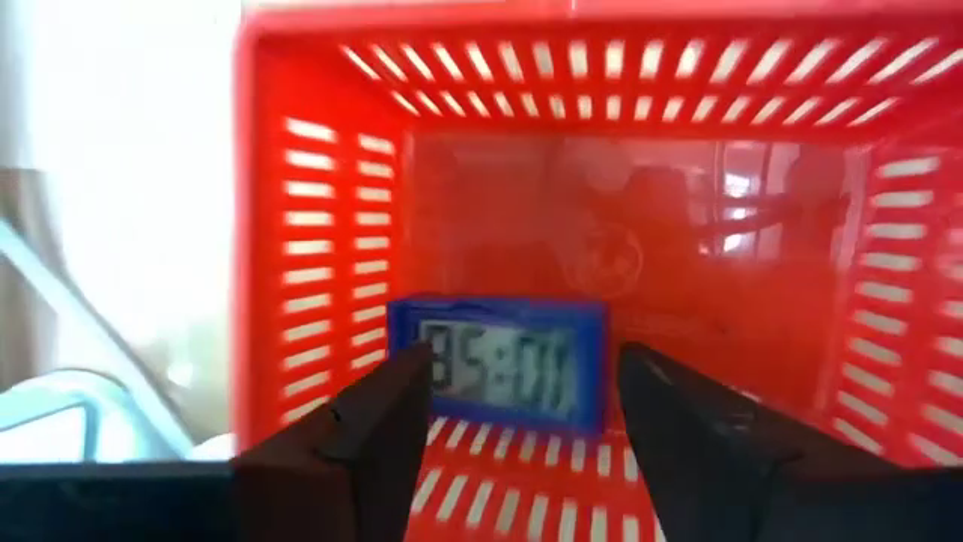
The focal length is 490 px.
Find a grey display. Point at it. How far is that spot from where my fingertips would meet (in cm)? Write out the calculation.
Where the fingertips would meet: pixel (531, 361), depth: about 11.0 cm
Grey display: pixel (504, 362), depth: about 13.7 cm
Forward = object depth - fingertip depth = 13.7 - 11.0 = 2.7 cm
Right of the fingertips: about -0.5 cm
Down from the fingertips: about 0.5 cm
Total distance = sqrt(forward^2 + right^2 + down^2) = sqrt(2.7^2 + (-0.5)^2 + 0.5^2) = 2.8 cm
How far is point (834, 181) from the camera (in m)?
0.123
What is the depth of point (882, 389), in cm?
12.0
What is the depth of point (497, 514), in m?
0.117
